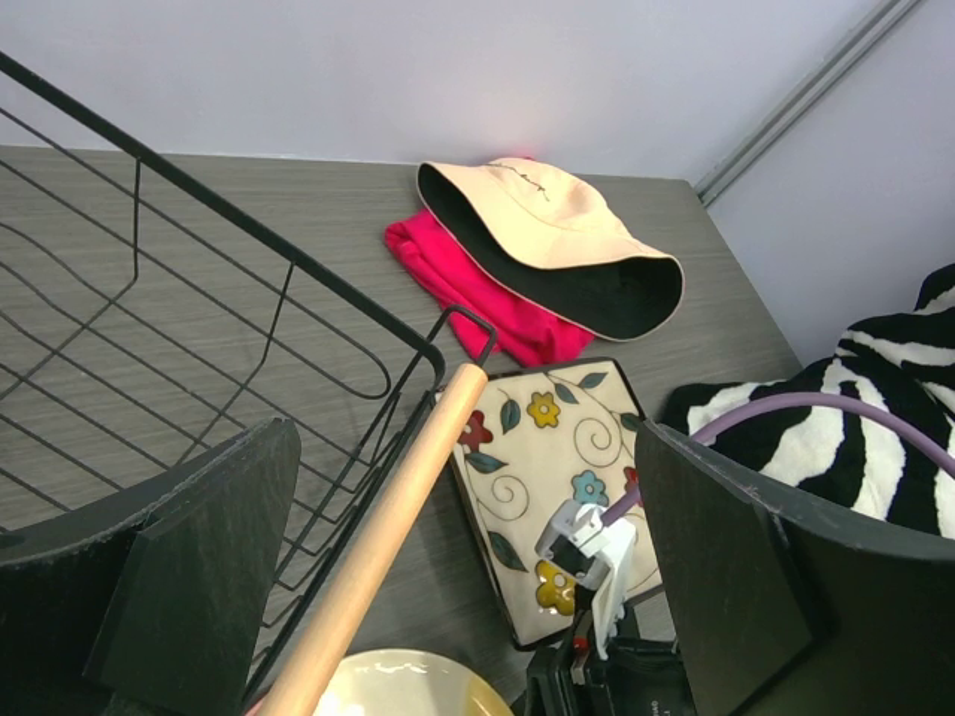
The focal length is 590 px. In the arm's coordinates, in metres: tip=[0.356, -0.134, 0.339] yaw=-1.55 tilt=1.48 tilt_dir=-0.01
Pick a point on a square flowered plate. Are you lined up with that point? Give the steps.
Square flowered plate: pixel (548, 436)
Where the gripper would land, going straight down: (353, 560)
Gap right in the picture ~ 0.188 m
Gap up in the picture ~ 0.166 m
Picture right, in the arm's axes = (cos(yaw), sin(yaw)) = (cos(-1.55), sin(-1.55)) = (0.021, -1.000)
Picture up, in the arm's axes = (-sin(yaw), cos(yaw)) = (1.000, 0.021)
Move = gap right * picture right + gap up * picture up = 0.188 * (0.021, -1.000) + 0.166 * (1.000, 0.021) = (0.170, -0.185) m
New position = tip + move = (0.356, -0.134) + (0.170, -0.185) = (0.526, -0.319) m
Length of the move = sqrt(0.170**2 + (-0.185)**2) = 0.251 m
Lined up (within 0.02 m)? 0.251 >= 0.02, so no
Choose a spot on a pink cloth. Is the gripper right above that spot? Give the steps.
Pink cloth: pixel (534, 336)
Where the gripper would land, going straight down: (353, 560)
Gap right in the picture ~ 0.187 m
Gap up in the picture ~ 0.279 m
Picture right, in the arm's axes = (cos(yaw), sin(yaw)) = (cos(-1.55), sin(-1.55)) = (0.021, -1.000)
Picture up, in the arm's axes = (-sin(yaw), cos(yaw)) = (1.000, 0.021)
Move = gap right * picture right + gap up * picture up = 0.187 * (0.021, -1.000) + 0.279 * (1.000, 0.021) = (0.283, -0.181) m
New position = tip + move = (0.356, -0.134) + (0.283, -0.181) = (0.639, -0.315) m
Length of the move = sqrt(0.283**2 + (-0.181)**2) = 0.336 m
Lined up (within 0.02 m)? 0.336 >= 0.02, so no
